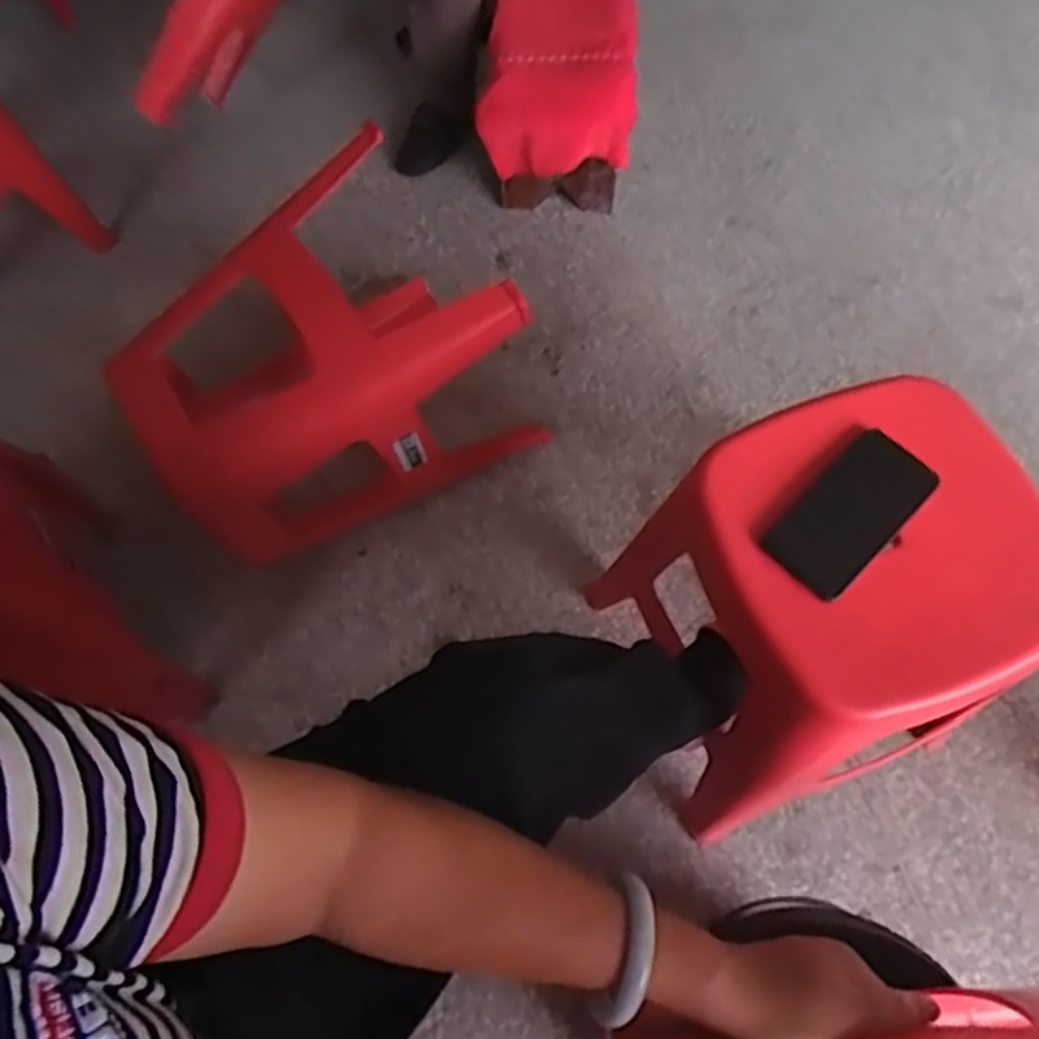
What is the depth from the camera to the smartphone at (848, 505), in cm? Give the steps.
Edge pixels: (908, 451), (789, 575)
True size across the line of sight ≈ 15.2 cm
Size in the image = √((908 - 789)² + (575 - 451)²) = 172 px
Focal length ≈ 800 px
Depth = focal length · true size / size in the image = 800 · 15.2 / 172 = 70.7 cm
